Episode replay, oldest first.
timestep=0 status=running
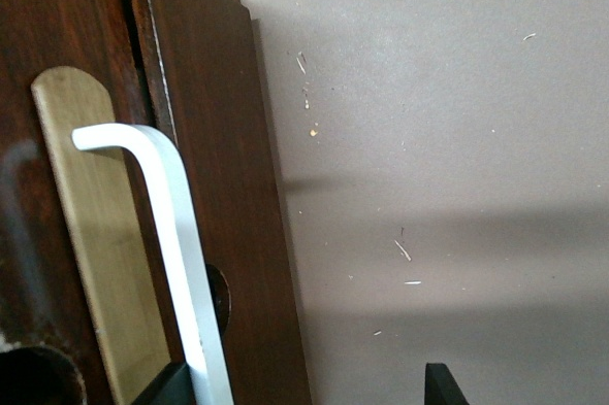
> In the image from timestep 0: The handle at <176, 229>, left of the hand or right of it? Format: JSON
{"value": "left"}
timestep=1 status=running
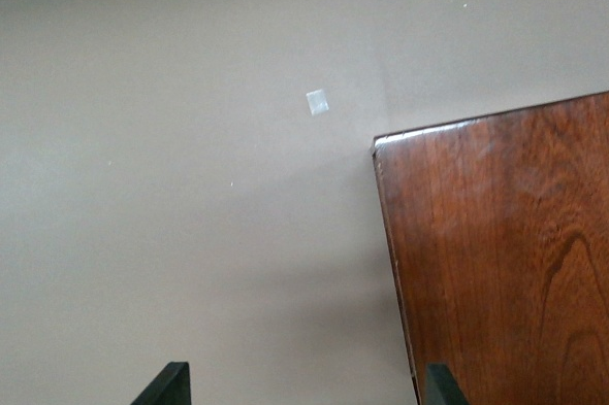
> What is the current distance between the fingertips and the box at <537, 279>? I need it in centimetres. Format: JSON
{"value_cm": 26.5}
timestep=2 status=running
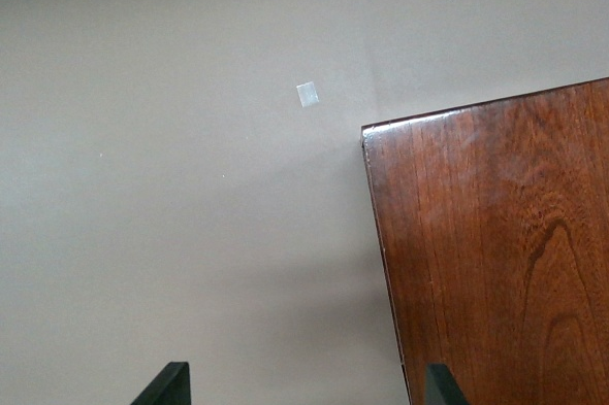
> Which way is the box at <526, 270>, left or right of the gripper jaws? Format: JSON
{"value": "right"}
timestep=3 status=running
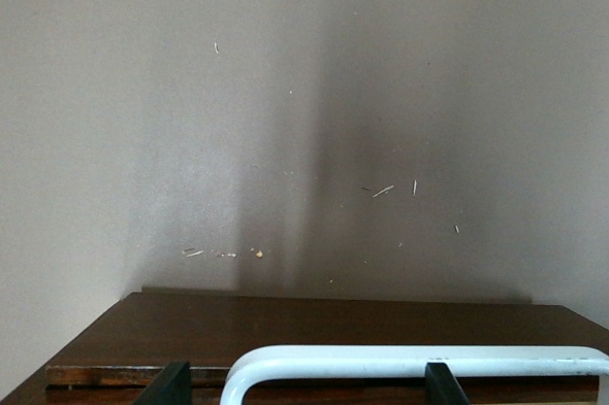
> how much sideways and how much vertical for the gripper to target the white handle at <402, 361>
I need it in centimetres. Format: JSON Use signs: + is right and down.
{"right_cm": 3.6, "down_cm": -1.3}
